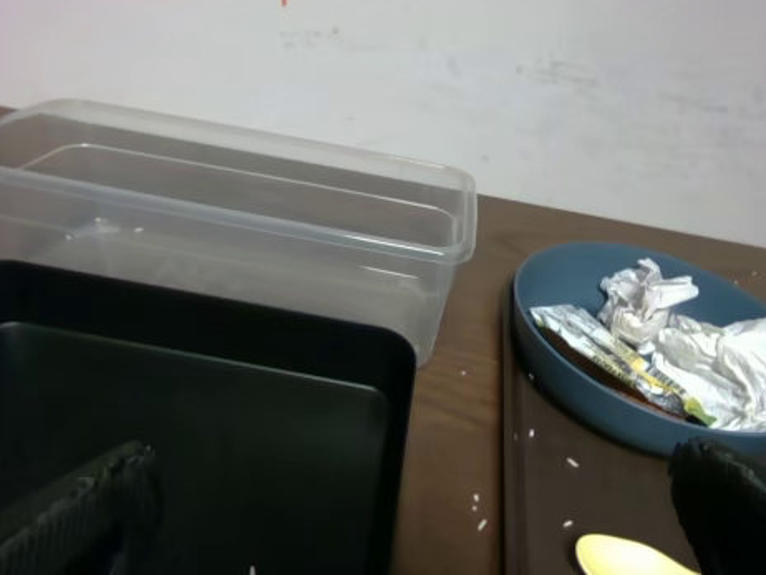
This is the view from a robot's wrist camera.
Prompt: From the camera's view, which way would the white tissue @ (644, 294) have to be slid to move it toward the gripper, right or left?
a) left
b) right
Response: a

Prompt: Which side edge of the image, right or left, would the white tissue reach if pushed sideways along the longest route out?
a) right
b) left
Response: b

